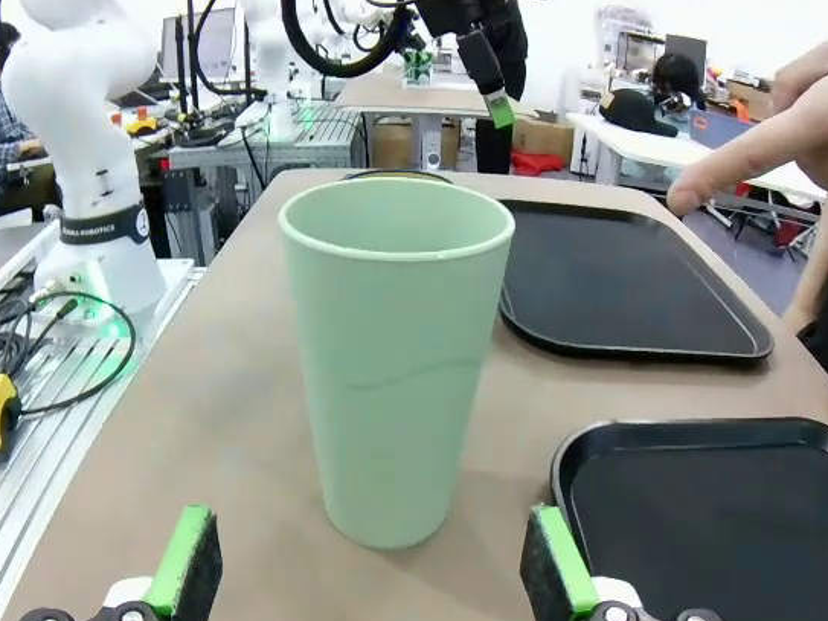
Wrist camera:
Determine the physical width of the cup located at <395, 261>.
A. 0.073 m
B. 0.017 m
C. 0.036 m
A.
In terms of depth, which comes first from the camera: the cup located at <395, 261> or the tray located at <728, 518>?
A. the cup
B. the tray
A.
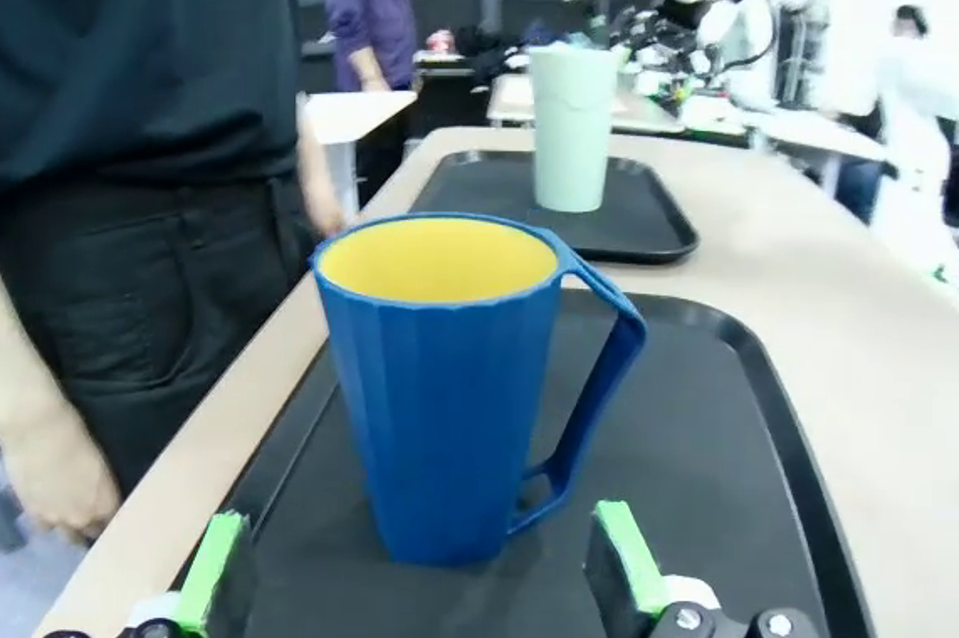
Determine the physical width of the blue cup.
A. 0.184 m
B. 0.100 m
B.
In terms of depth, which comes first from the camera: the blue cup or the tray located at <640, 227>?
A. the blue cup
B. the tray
A.
